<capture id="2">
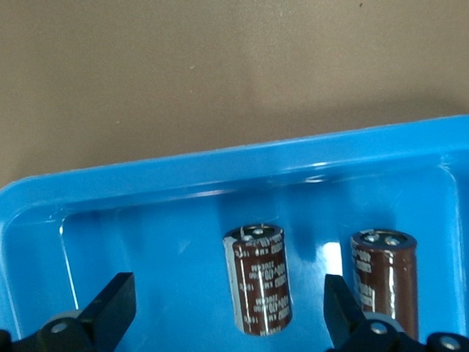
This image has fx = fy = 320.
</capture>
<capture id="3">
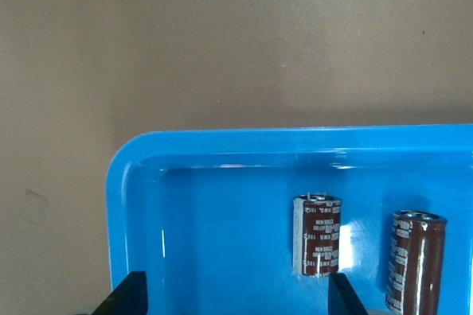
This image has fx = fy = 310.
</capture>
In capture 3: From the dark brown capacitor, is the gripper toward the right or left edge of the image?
Left.
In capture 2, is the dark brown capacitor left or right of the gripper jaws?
Right.
